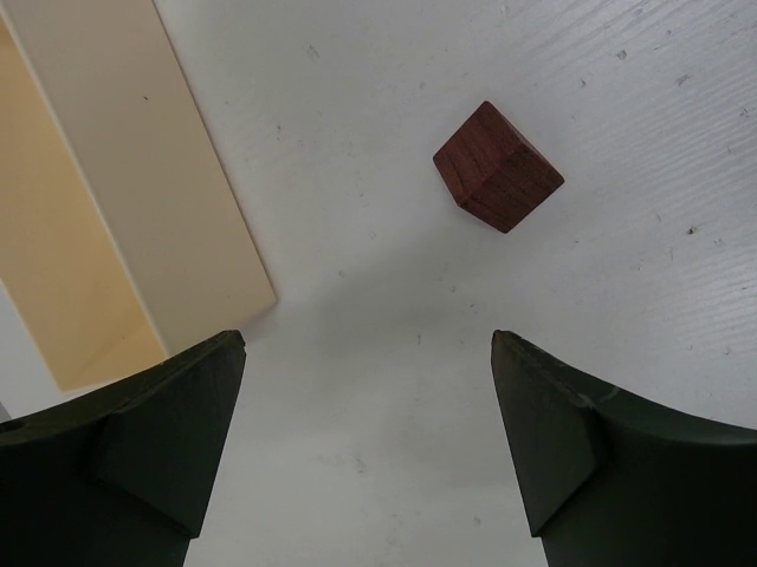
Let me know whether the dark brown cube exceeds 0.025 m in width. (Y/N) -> Y.
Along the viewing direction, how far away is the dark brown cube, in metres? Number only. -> 0.157
